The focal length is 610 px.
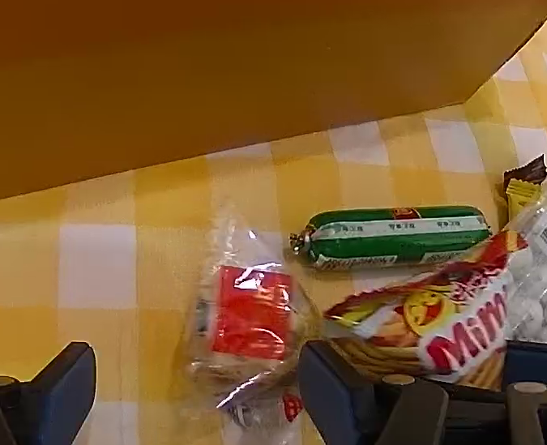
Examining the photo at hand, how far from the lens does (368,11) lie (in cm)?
18.9

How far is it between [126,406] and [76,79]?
10.7 cm

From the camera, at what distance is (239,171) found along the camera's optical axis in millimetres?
241

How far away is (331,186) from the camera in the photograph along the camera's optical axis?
0.253 m

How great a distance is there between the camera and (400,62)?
231 mm

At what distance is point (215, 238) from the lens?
0.226 metres

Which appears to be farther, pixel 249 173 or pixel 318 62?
pixel 249 173

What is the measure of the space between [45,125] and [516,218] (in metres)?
0.192

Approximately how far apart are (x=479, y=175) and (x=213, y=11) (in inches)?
6.93

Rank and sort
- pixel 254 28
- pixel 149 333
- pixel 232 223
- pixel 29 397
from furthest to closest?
pixel 232 223 > pixel 149 333 > pixel 254 28 > pixel 29 397

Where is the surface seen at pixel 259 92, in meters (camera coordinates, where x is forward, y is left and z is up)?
(0.211, 0.004, 0.046)

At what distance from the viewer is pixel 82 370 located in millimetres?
127

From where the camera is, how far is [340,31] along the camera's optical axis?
19.3 centimetres

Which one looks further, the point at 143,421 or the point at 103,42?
the point at 143,421

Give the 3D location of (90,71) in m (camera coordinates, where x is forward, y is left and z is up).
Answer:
(0.160, 0.050, 0.042)

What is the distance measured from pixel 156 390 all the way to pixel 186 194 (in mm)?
75

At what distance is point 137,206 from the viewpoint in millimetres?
221

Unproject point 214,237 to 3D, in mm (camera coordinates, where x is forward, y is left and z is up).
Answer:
(226, 22, -5)

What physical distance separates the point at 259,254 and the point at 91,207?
0.215ft

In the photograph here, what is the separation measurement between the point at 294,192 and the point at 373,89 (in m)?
0.054

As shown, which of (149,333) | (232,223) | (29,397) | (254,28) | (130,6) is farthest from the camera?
(232,223)

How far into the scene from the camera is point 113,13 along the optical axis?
0.463ft

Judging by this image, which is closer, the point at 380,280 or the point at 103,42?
the point at 103,42
